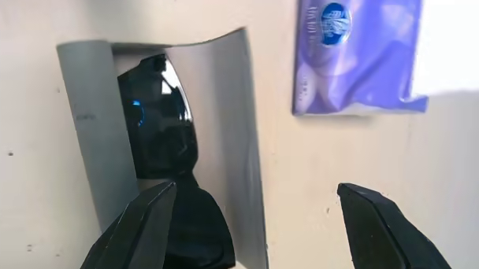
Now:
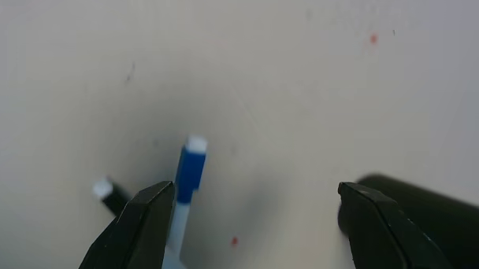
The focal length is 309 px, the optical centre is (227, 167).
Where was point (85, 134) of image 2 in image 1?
out of view
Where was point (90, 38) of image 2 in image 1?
out of view
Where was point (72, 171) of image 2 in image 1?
out of view
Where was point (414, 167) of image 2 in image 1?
out of view
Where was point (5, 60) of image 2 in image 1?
out of view
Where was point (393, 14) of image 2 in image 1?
out of view
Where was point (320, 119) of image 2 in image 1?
out of view
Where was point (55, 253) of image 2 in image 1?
out of view
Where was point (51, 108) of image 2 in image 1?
out of view
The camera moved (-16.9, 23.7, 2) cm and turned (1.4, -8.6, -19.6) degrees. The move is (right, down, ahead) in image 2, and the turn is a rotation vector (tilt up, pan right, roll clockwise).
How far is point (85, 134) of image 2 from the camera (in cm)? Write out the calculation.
In image 1: out of view, so can't triangulate
Depth by eye ~ 15.9 cm
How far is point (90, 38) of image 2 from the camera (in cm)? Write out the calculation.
In image 1: out of view, so can't triangulate
Depth by eye ~ 14.6 cm
